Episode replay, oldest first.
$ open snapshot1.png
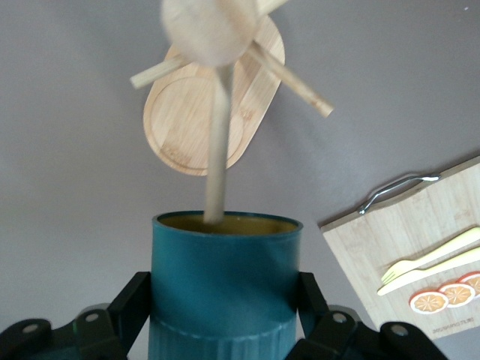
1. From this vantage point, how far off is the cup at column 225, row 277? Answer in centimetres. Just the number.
11
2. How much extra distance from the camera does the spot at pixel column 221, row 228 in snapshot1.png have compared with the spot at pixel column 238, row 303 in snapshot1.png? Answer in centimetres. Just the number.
6
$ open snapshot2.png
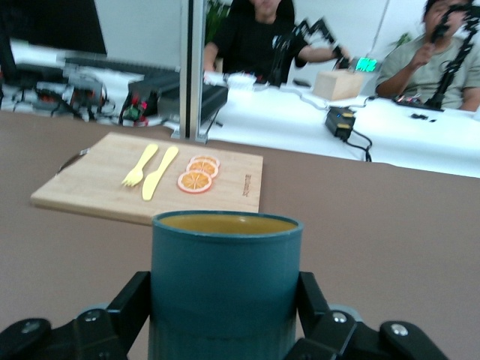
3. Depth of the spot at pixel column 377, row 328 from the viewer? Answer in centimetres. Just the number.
32
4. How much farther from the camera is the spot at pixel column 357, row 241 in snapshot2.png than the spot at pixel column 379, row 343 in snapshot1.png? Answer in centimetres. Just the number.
34
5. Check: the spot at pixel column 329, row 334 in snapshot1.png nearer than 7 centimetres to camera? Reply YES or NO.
NO.
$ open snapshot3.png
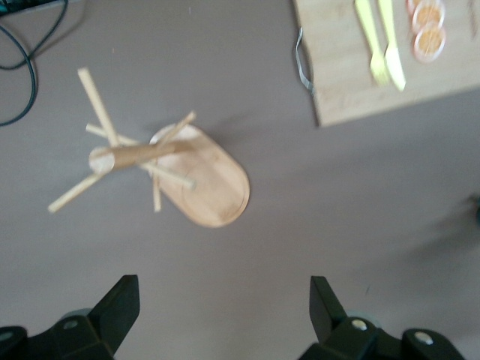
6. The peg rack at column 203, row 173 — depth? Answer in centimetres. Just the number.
55
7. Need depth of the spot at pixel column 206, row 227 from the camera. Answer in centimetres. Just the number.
58
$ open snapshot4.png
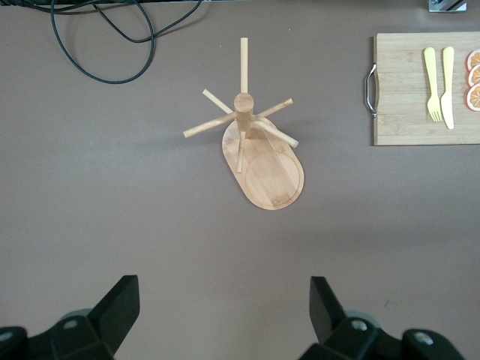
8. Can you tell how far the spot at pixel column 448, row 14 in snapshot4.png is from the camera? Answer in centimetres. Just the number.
63
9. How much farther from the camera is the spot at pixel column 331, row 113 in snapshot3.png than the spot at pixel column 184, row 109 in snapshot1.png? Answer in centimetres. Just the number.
17
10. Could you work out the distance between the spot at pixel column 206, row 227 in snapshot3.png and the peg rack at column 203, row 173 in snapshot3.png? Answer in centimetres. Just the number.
11
